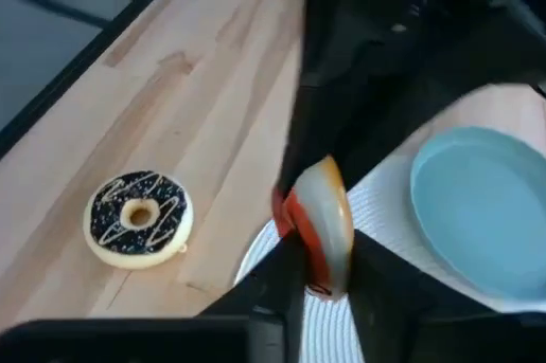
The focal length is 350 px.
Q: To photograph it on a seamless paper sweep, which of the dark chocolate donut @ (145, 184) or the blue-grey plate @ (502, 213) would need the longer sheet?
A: the blue-grey plate
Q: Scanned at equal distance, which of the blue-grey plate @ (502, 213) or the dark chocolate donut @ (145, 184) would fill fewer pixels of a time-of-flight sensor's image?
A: the dark chocolate donut
